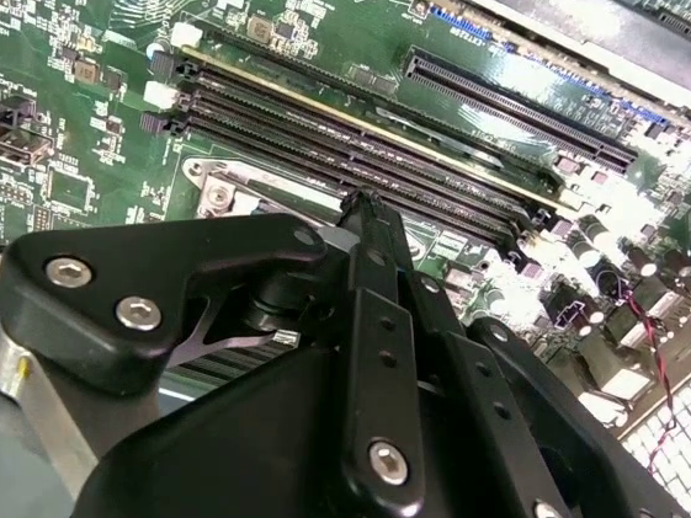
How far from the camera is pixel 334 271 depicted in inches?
4.67

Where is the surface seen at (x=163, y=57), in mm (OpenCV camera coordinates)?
(-57, -63, 149)

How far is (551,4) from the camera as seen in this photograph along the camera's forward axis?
9.6 cm

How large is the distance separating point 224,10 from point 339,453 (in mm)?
148

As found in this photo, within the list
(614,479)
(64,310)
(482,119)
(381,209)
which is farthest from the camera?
(482,119)

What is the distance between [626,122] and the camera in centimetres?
17.8

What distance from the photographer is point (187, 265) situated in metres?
0.088

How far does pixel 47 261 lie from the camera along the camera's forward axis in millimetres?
73

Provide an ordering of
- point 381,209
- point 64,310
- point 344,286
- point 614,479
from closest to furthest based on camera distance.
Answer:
1. point 64,310
2. point 614,479
3. point 344,286
4. point 381,209

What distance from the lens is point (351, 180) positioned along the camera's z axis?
18.6cm

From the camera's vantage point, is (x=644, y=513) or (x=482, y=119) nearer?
(x=644, y=513)

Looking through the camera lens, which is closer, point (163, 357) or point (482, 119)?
point (163, 357)

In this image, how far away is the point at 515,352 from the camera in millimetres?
117

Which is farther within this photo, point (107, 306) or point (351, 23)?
point (351, 23)

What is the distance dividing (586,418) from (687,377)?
0.424 feet

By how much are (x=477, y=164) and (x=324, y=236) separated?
63mm

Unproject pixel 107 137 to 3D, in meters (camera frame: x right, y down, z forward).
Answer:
(-0.091, -0.046, 0.183)

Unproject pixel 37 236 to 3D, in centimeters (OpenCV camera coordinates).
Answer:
(-4.9, -0.4, 7.6)

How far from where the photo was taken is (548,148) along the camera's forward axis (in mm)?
184

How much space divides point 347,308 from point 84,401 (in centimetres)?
4.9

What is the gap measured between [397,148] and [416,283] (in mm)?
72

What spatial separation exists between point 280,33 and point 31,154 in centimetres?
10.0

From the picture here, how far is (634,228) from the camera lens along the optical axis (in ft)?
0.665
